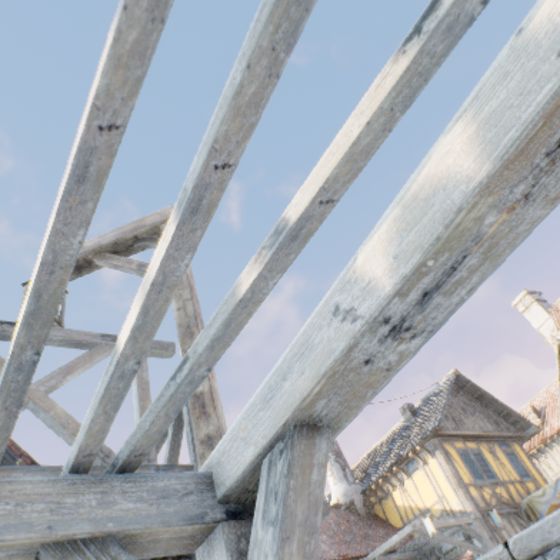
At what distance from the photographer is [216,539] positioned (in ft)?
5.40

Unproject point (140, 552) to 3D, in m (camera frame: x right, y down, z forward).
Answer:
(-0.50, 0.97, 1.62)

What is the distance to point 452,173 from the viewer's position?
1049 mm

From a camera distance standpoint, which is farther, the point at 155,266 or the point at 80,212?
the point at 155,266

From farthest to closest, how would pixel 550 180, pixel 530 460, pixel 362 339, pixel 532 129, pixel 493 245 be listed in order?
pixel 530 460, pixel 362 339, pixel 493 245, pixel 550 180, pixel 532 129

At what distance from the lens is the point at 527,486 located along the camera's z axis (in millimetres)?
18885

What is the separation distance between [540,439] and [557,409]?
2040 mm

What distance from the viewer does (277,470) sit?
1473 millimetres

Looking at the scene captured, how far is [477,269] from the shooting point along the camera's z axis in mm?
1172

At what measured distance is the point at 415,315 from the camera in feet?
4.03

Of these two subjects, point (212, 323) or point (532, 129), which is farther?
point (212, 323)

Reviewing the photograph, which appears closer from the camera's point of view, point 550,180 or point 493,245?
point 550,180

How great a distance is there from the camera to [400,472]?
19.0m

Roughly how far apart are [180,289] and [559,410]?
26179 millimetres

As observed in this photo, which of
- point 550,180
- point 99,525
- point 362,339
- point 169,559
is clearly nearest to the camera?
point 550,180

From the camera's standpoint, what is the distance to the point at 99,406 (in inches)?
52.0

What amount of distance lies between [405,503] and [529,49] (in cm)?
2083

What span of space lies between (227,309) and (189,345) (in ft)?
7.60

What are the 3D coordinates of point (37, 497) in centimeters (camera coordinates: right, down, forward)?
(-76, 68, 142)

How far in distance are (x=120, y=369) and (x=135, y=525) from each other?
623mm

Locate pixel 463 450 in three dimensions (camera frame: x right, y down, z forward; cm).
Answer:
(744, 692, 1862)

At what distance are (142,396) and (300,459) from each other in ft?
5.55

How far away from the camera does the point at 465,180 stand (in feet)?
3.33
